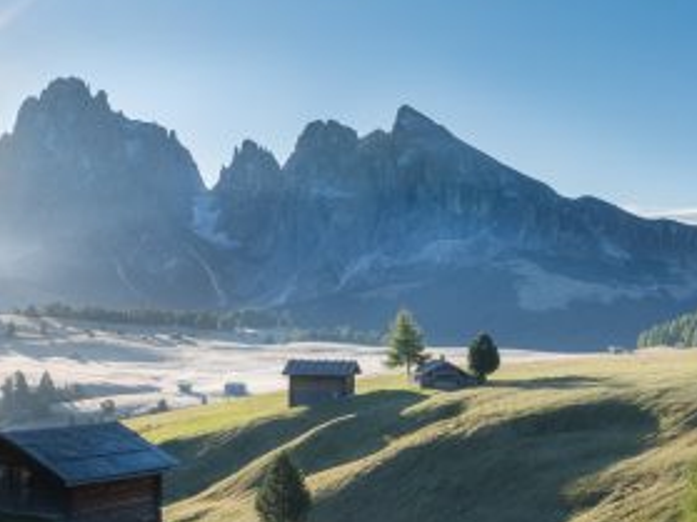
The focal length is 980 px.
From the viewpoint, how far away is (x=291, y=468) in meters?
62.8

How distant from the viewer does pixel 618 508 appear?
5718cm

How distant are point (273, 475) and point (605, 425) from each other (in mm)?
28585

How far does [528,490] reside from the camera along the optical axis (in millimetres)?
66360

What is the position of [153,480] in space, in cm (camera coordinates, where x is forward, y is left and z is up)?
(5728, 1143, -1295)

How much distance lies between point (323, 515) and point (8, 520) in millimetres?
26787

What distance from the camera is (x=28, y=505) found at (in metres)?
52.1

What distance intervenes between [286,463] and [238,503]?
16021 millimetres

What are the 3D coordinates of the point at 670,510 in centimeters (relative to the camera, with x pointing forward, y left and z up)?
(5389, -1791, -1393)

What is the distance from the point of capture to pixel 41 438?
5339 cm

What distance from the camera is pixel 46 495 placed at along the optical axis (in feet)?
170

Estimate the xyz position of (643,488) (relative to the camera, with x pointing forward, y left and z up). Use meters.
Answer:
(59.49, -18.07, -13.98)

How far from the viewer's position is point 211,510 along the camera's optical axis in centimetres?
7703

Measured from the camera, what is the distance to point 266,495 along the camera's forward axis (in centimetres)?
6258

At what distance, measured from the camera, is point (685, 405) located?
246 feet
